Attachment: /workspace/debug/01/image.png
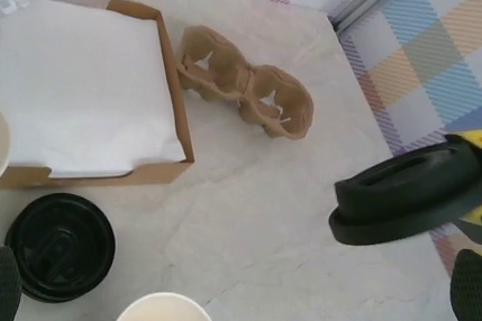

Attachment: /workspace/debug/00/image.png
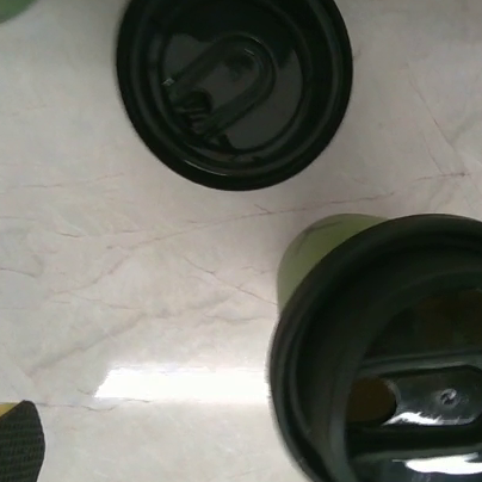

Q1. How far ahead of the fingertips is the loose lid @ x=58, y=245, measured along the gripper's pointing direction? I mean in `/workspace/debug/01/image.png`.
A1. ~22.2cm

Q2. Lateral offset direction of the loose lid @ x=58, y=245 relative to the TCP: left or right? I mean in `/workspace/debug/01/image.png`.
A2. left

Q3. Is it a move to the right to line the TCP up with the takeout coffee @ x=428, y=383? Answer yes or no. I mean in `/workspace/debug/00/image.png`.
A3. yes

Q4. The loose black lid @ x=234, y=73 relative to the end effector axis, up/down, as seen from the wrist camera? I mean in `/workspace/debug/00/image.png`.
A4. up: 5.5cm

